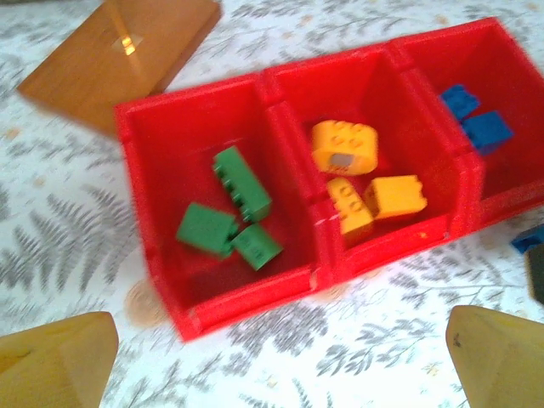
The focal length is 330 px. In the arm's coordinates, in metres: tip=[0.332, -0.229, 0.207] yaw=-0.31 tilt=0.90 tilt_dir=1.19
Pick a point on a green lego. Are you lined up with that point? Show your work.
Green lego: pixel (256, 246)
Where the gripper would land, going straight down: (260, 349)
Gap right in the image ≈ -0.005 m
Gap up in the image ≈ 0.074 m
Image right, in the arm's axes = (cos(yaw), sin(yaw)) = (cos(-0.31), sin(-0.31)) = (0.952, -0.305)
Image up, in the arm's axes = (-sin(yaw), cos(yaw)) = (0.305, 0.952)
Move = gap right · image right + gap up · image up = -0.005 · (0.952, -0.305) + 0.074 · (0.305, 0.952) = (0.018, 0.072) m
Target = tip + move = (0.332, -0.229) + (0.018, 0.072) = (0.350, -0.157) m
Length of the move = √(0.018² + 0.072²) = 0.074 m
Lined up (within 0.02 m)? 0.074 ≥ 0.02, so no
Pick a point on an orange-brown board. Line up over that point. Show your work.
Orange-brown board: pixel (87, 76)
Where the gripper would land, going straight down: (260, 349)
Gap right in the image ≈ -0.181 m
Gap up in the image ≈ 0.258 m
Image right, in the arm's axes = (cos(yaw), sin(yaw)) = (cos(-0.31), sin(-0.31)) = (0.952, -0.305)
Image up, in the arm's axes = (-sin(yaw), cos(yaw)) = (0.305, 0.952)
Move = gap right · image right + gap up · image up = -0.181 · (0.952, -0.305) + 0.258 · (0.305, 0.952) = (-0.094, 0.301) m
Target = tip + move = (0.332, -0.229) + (-0.094, 0.301) = (0.238, 0.072) m
Length of the move = √((-0.094)² + 0.301²) = 0.315 m
Lined up before the move (within 0.02 m)? 0.315 ≥ 0.02, so no
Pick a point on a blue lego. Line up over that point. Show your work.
Blue lego: pixel (486, 129)
Where the gripper would land, going straight down: (260, 349)
Gap right in the image ≈ 0.217 m
Gap up in the image ≈ 0.191 m
Image right, in the arm's axes = (cos(yaw), sin(yaw)) = (cos(-0.31), sin(-0.31)) = (0.952, -0.305)
Image up, in the arm's axes = (-sin(yaw), cos(yaw)) = (0.305, 0.952)
Move = gap right · image right + gap up · image up = 0.217 · (0.952, -0.305) + 0.191 · (0.305, 0.952) = (0.265, 0.116) m
Target = tip + move = (0.332, -0.229) + (0.265, 0.116) = (0.597, -0.113) m
Length of the move = √(0.265² + 0.116²) = 0.289 m
Lined up before the move (within 0.02 m)? 0.289 ≥ 0.02, so no
